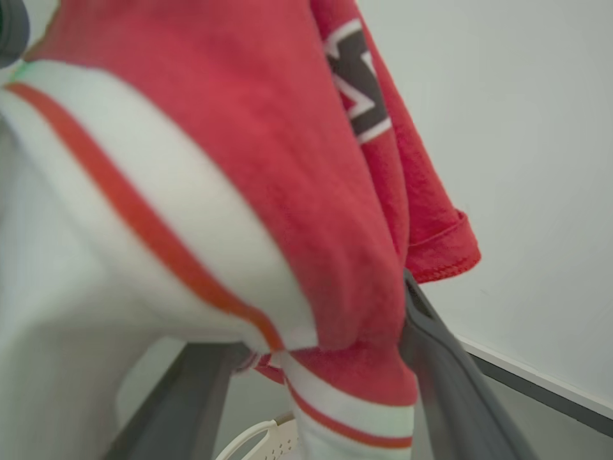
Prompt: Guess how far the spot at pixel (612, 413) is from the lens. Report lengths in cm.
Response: Roughly 48.0 centimeters from the viewpoint.

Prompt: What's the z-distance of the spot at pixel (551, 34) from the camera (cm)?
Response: I'd say 41.1 centimeters.

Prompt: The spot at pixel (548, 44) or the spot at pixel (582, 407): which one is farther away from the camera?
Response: The spot at pixel (582, 407) is the farther one.

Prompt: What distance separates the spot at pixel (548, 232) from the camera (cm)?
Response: Close to 48.4 centimeters.

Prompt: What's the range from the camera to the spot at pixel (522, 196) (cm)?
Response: 49.7 centimeters from the camera.

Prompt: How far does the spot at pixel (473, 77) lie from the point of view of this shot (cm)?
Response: Around 49.7 centimeters.

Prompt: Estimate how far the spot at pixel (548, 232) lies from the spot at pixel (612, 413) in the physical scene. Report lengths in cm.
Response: My estimate is 36.9 centimeters.

